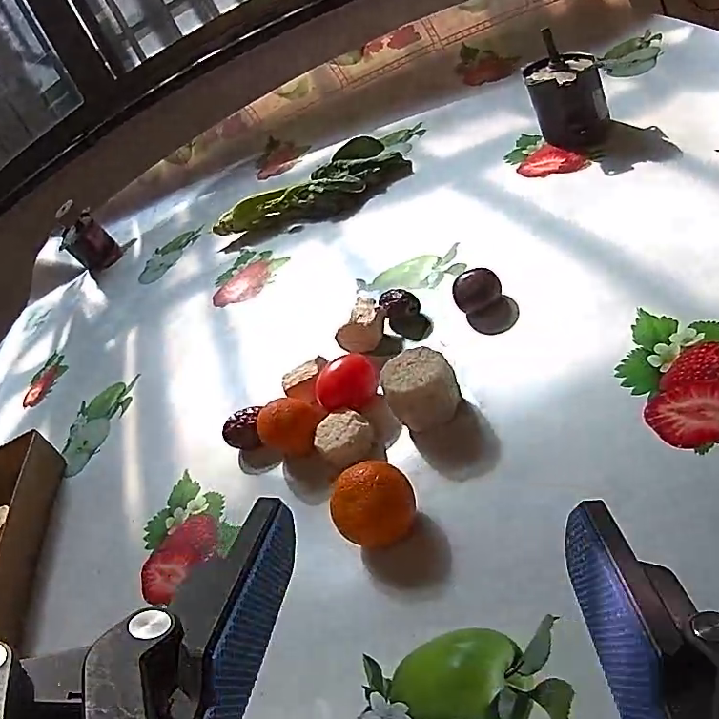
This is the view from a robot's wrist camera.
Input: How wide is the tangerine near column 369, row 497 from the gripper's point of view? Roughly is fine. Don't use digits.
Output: Three centimetres
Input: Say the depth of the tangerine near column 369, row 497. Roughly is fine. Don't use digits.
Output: Twenty-two centimetres
